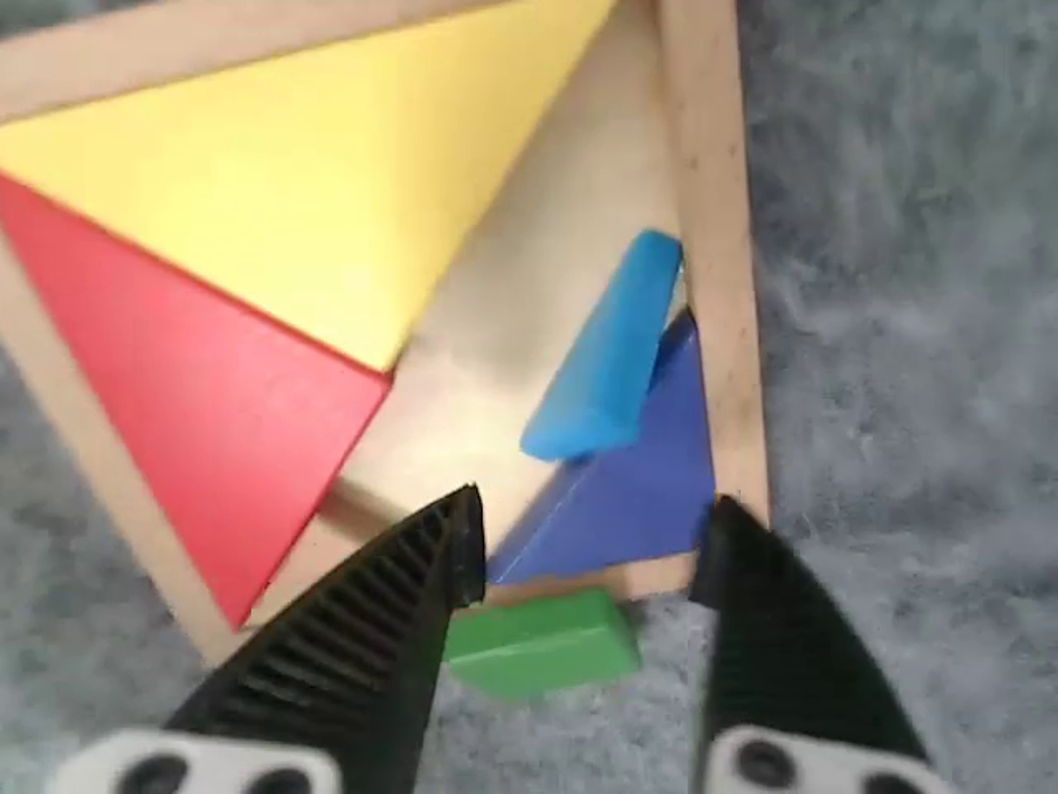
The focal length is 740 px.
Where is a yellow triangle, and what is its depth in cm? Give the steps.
Location: (318, 181)
Edges: (299, 53), (376, 368)
Size in pixels = sqrt((376 - 299)^2 + (368 - 53)^2) = 324 px
Actual size ≈ 5.5 cm
Depth = focal length * actual size / size in pixels = 740 * 5.5 / 324 = 12.6 cm
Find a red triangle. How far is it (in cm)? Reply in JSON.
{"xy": [237, 414], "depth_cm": 14.4}
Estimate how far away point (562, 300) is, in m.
0.139
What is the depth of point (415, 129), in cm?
12.3
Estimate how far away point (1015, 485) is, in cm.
15.5
